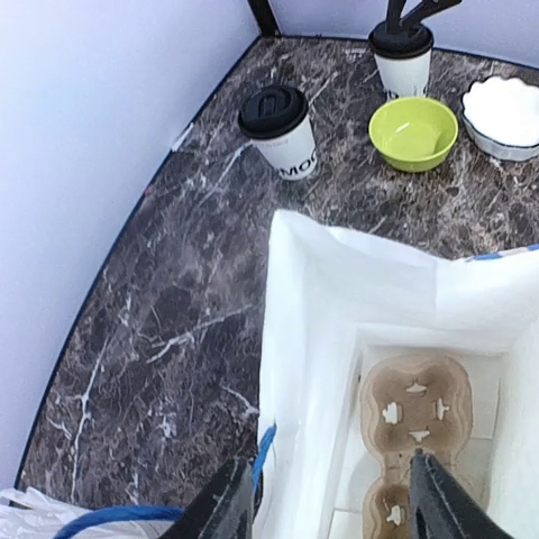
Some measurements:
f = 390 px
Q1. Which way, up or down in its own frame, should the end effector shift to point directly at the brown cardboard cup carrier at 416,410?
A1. Down

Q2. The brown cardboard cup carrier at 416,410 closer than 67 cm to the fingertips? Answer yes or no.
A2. Yes

